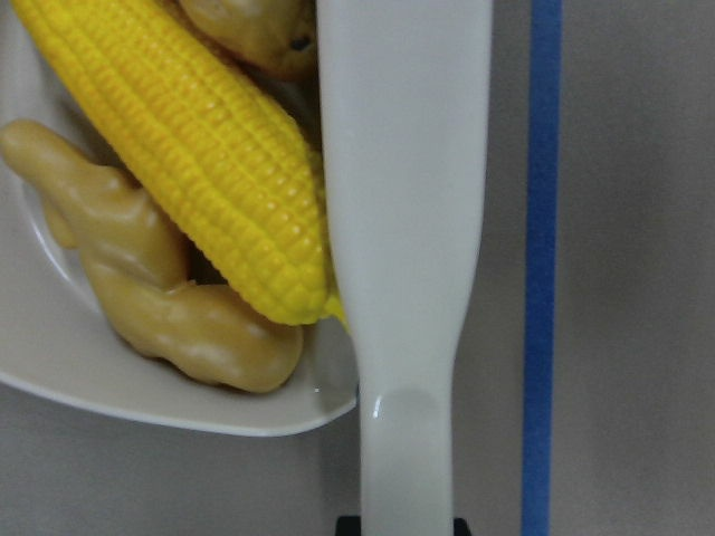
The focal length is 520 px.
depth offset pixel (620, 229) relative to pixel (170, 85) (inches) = 1.3
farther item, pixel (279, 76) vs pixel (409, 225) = pixel (279, 76)
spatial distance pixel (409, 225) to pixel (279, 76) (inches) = 2.7
